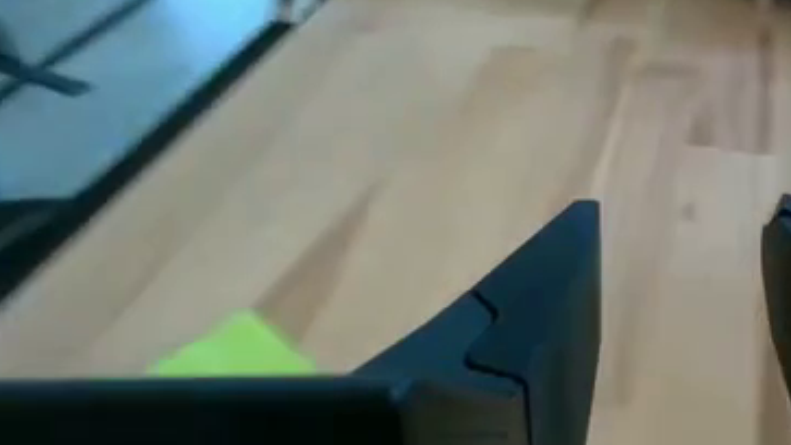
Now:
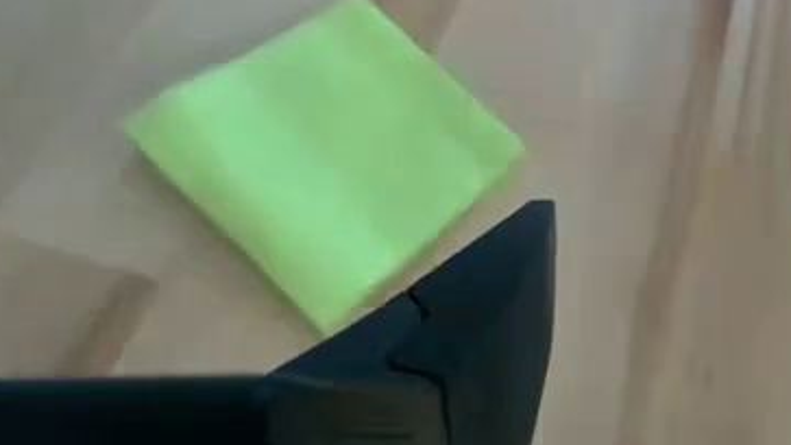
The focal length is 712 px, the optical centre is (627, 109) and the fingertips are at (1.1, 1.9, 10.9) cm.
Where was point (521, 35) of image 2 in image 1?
[372, 322]
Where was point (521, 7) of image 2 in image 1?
[377, 300]
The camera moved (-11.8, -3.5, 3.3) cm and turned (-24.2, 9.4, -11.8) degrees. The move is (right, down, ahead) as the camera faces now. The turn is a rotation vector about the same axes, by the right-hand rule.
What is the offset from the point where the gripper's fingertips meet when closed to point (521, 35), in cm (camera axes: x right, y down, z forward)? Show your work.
Match in image 1: (372, 322)
Lens distortion: small
With the camera's turn undone = (372, 322) rotated by (24.2, -9.4, 11.8) degrees = (227, -52)
Disparity in x = 227 − 521 = -294 px
Pixels from centre = 227 − 627 = -400 px
Depth = (focal length × move right − pixels from centre × move ahead) / disparity = (712 × (-11.8) − (-400) × 3.3) / (-294) = (-8401.6 − (-1320)) / (-294) = -7081.6 / (-294) = 24.1 cm
Right of the camera = (x − centre x) × depth / focal length = (521 − 627) × 24.1 / 712 = -3.6 cm
Down from the camera = (y − centre y) × depth / focal length = (35 − 109) × 24.1 / 712 = -2.5 cm
Offset = (right, down, depth) − fingertips = (-3.6, -2.5, 24.1) − (1.1, 1.9, 10.9) = (-4.7, -4.4, 13.2) cm
Would closing now pinch that exact spot? no
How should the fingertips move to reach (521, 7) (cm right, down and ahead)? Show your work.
Match in image 1: (377, 300)
Lens distortion: small
With the camera's turn undone = (377, 300) rotated by (24.2, -9.4, 11.8) degrees = (233, -74)
Disparity in x = 233 − 521 = -288 px
Pixels from centre = 233 − 627 = -394 px
Depth = (focal length × move right − pixels from centre × move ahead) / disparity = (712 × (-11.8) − (-394) × 3.3) / (-288) = (-8401.6 − (-1300.2)) / (-288) = -7101.4 / (-288) = 24.7 cm
Right of the camera = (x − centre x) × depth / focal length = (521 − 627) × 24.7 / 712 = -3.7 cm
Down from the camera = (y − centre y) × depth / focal length = (7 − 109) × 24.7 / 712 = -3.5 cm
Offset = (right, down, depth) − fingertips = (-3.7, -3.5, 24.7) − (1.1, 1.9, 10.9) = (-4.8, -5.4, 13.8) cm
Would closing now pinch that exact spot? no
